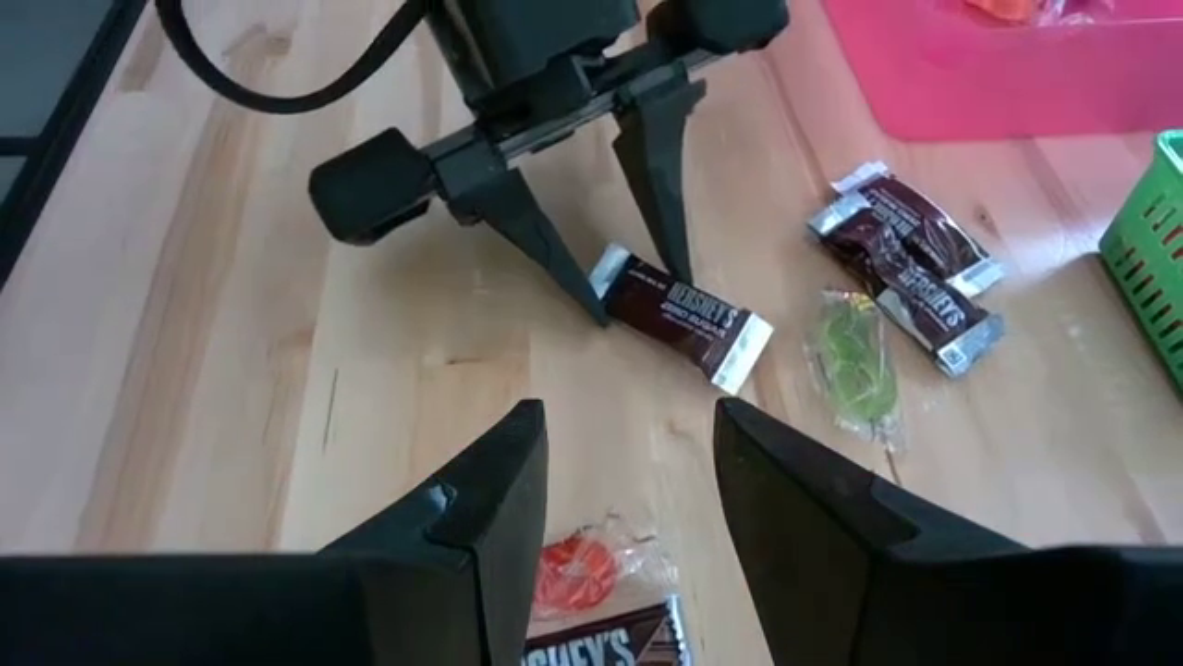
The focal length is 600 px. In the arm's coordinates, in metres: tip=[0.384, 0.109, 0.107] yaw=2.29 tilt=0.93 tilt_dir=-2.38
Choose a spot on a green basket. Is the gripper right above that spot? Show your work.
Green basket: at (1143, 237)
Spot straight below the gripper: (636, 562)
Offset right in the image ≈ 0.209 m
Offset up in the image ≈ 0.117 m
Image right, in the arm's axes = (cos(yaw), sin(yaw)) = (cos(2.29), sin(2.29)) = (-0.659, 0.752)
Image up, in the arm's axes = (-sin(yaw), cos(yaw)) = (-0.752, -0.659)
Move = offset right × image right + offset up × image up = 0.209 × (-0.659, 0.752) + 0.117 × (-0.752, -0.659) = (-0.226, 0.080) m
New position = tip + move = (0.384, 0.109) + (-0.226, 0.080) = (0.158, 0.189) m
Distance to move = √((-0.226)² + 0.080²) = 0.240 m
Lined up (within 0.02 m)? 0.240 ≥ 0.02, so no
